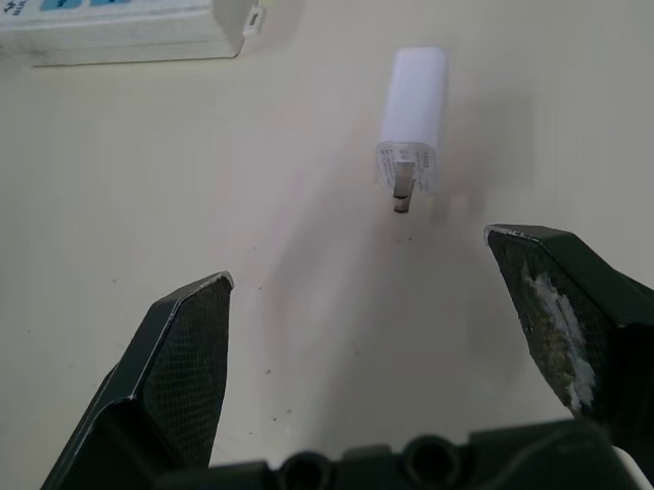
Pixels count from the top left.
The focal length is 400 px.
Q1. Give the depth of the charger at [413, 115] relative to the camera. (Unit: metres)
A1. 0.130 metres, roughly.

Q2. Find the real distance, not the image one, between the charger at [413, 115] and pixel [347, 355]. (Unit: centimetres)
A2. Close to 8.6 centimetres.

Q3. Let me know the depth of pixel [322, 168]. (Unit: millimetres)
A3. Maybe 176 millimetres.

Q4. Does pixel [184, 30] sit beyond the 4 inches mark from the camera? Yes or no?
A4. yes

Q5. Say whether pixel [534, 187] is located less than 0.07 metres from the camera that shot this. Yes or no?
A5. no

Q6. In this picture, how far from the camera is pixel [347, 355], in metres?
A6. Around 0.146 metres.

